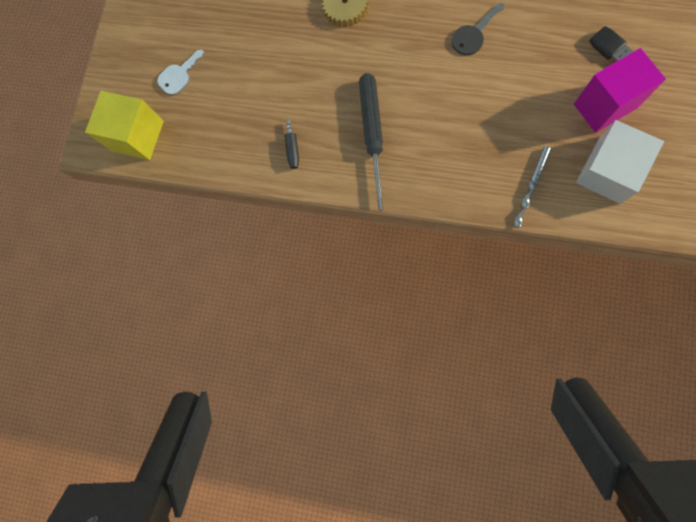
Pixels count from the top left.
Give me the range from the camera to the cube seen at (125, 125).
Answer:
38.7 centimetres
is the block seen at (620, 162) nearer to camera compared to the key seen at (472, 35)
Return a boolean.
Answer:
true
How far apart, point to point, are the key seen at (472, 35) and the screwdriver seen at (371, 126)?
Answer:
11.8 centimetres
